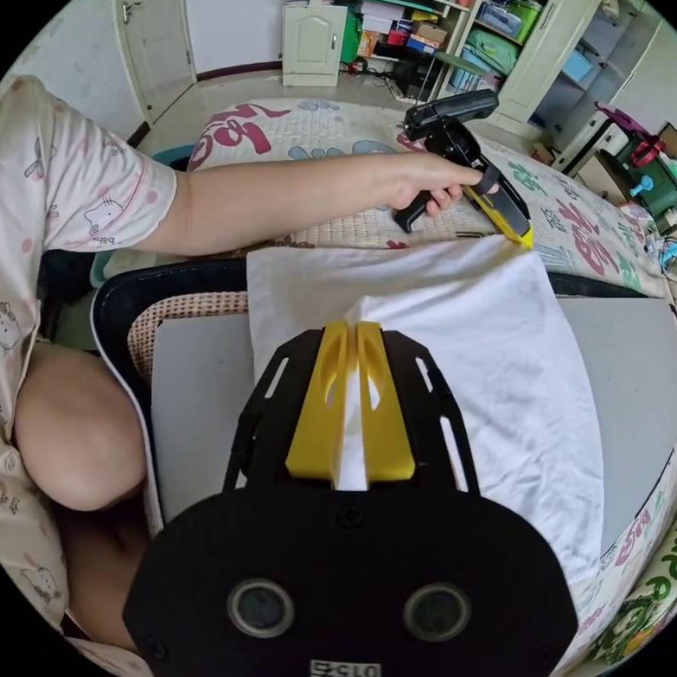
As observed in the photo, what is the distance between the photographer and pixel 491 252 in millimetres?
330

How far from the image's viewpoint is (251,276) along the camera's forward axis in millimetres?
288

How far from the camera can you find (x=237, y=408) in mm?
248

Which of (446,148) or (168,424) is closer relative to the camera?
(168,424)

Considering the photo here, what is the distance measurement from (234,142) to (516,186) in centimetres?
70.2

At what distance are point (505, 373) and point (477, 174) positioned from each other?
0.30 meters

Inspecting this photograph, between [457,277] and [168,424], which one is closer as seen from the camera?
[168,424]

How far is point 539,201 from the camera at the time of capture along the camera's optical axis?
0.47 meters

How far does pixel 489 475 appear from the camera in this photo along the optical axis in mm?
234

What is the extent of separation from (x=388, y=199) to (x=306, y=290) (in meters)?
0.18

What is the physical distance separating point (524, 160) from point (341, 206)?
837mm

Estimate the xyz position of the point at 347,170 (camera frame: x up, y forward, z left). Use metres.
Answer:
(0.209, 0.263, -0.008)

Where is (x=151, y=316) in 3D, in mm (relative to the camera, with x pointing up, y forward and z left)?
(27, 270, 247)

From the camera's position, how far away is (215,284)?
0.29 m

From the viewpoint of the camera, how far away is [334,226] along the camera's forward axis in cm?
33.6

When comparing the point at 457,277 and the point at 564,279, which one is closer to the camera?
the point at 457,277

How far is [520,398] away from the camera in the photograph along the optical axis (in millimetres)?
264

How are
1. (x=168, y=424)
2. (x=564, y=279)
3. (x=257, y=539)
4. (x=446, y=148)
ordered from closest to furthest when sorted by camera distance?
(x=257, y=539) < (x=168, y=424) < (x=446, y=148) < (x=564, y=279)

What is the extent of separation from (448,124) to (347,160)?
7.42 inches

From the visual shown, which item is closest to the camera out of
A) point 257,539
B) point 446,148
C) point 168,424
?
point 257,539

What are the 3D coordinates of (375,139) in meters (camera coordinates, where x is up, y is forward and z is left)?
(0.450, 0.442, -0.077)

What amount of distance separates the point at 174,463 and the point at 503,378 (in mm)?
415

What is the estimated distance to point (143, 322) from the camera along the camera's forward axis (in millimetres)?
267
